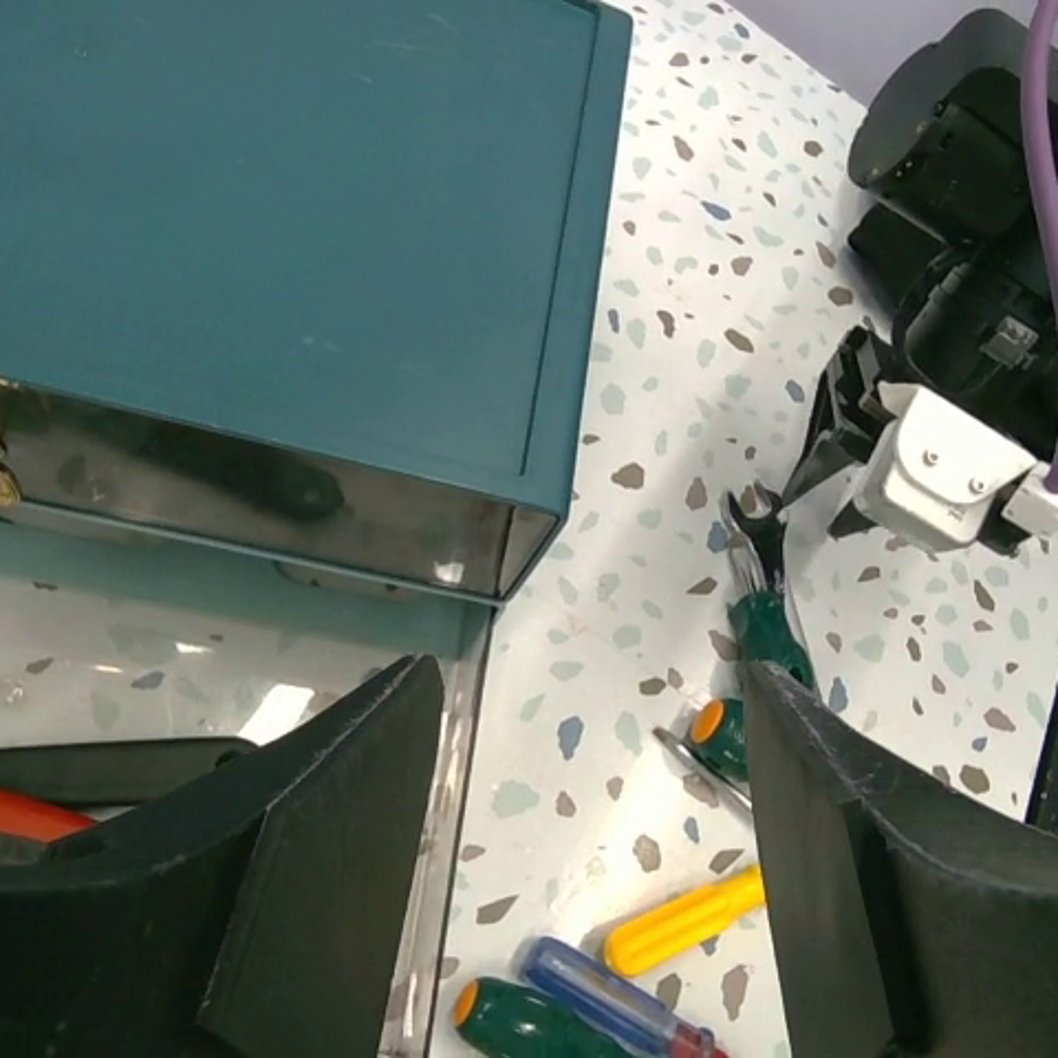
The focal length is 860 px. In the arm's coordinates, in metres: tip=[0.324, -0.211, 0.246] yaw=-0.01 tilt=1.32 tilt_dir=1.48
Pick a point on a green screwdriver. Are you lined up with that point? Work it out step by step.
Green screwdriver: at (503, 1019)
Going straight down, the gripper lands at: (431, 841)
Gap right in the picture ≈ 0.030 m
Gap up in the picture ≈ -0.064 m
Picture right, in the arm's axes = (cos(yaw), sin(yaw)) = (cos(-0.01), sin(-0.01)) = (1.000, -0.010)
Picture up, in the arm's axes = (-sin(yaw), cos(yaw)) = (0.010, 1.000)
Move = gap right × picture right + gap up × picture up = 0.030 × (1.000, -0.010) + (-0.064) × (0.010, 1.000) = (0.029, -0.064) m
New position = tip + move = (0.324, -0.211) + (0.029, -0.064) = (0.353, -0.275) m
Distance to move = √(0.029² + (-0.064)²) = 0.070 m
Lined up (within 0.02 m)? 0.070 ≥ 0.02, so no
